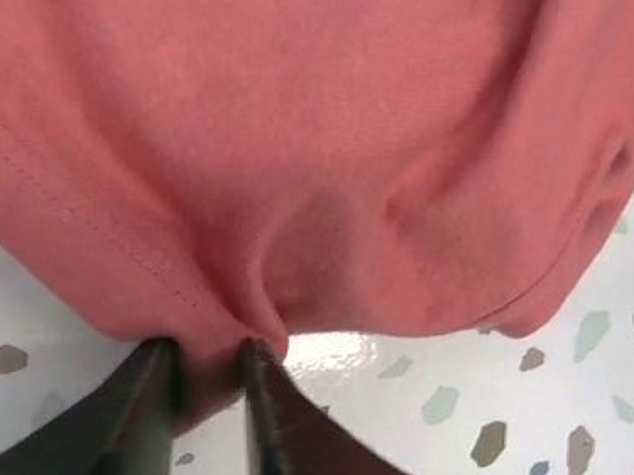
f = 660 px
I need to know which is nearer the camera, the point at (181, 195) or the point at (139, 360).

The point at (139, 360).

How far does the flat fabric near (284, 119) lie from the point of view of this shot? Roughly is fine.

0.15 meters.

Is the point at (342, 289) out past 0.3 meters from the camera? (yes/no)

No.

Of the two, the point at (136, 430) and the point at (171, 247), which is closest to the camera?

The point at (136, 430).

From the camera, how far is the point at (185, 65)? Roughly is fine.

0.14 meters.

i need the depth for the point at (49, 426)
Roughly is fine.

0.09 meters.

